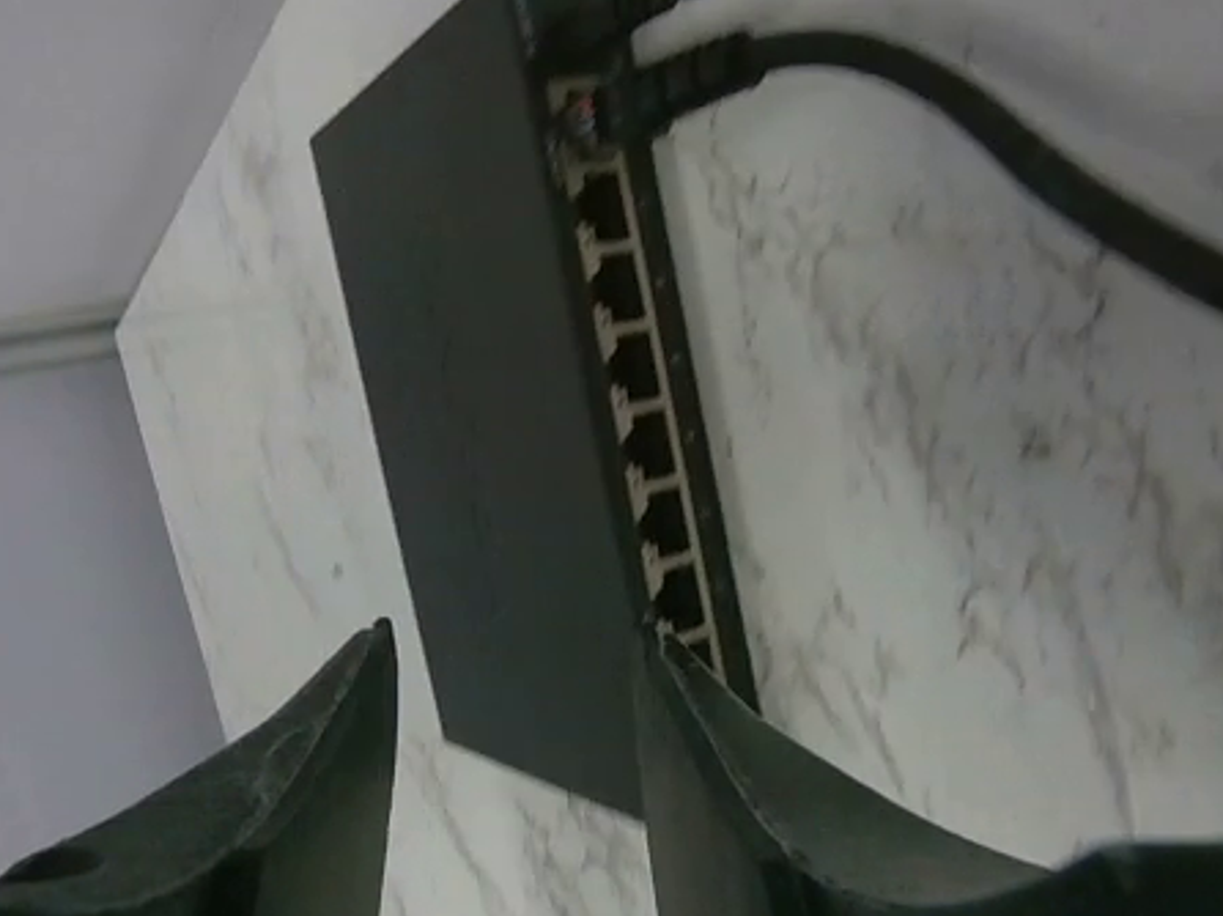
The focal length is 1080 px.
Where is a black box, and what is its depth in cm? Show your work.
Pixel: (508, 270)
Opposite edges: (454, 9), (611, 805)
Size in the image = √((611 − 454)² + (805 − 9)²) = 811 px
True size ≈ 15.8 cm
Depth = focal length × true size ÷ size in the image = 1080 × 15.8 ÷ 811 = 21.0 cm
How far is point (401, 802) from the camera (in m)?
0.407
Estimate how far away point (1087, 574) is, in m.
0.143
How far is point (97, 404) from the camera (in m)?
0.689
